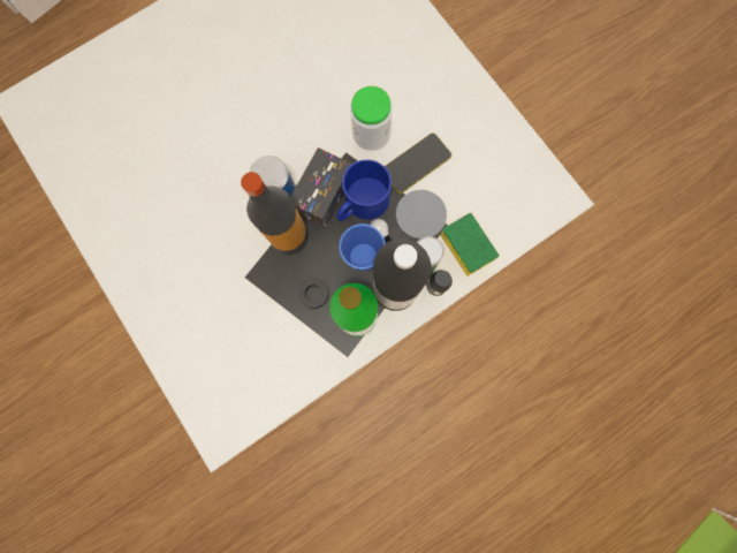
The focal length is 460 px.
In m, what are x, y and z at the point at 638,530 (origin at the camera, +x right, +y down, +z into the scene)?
(0.952, 0.896, 1.638)

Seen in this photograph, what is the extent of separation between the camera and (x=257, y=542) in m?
1.648

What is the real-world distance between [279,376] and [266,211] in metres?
0.345

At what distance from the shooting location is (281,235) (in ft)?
2.620

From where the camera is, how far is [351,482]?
167.8 cm

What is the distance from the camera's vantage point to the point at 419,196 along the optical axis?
3.129 ft

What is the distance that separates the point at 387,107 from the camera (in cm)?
86.2

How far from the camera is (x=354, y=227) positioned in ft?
2.797

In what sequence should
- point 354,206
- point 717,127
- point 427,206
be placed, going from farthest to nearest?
point 717,127 > point 427,206 > point 354,206

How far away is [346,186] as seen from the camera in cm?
91.5

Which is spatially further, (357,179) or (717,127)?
(717,127)

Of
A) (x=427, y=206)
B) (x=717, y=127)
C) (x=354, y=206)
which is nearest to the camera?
(x=354, y=206)

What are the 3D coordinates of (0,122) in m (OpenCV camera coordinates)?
(-1.535, -0.641, 1.938)

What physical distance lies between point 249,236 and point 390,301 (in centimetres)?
35.3

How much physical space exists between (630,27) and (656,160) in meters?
0.605

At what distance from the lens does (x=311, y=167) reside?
901mm

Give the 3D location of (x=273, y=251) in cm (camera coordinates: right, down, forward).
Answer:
(-19.3, -5.0, 94.2)

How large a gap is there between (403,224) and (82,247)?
0.658m

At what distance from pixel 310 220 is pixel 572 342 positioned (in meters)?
1.254

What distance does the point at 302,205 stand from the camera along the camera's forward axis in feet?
2.914

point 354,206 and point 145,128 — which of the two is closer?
point 354,206

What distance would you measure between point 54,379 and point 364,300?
5.340 ft

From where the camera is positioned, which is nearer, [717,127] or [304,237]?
[304,237]
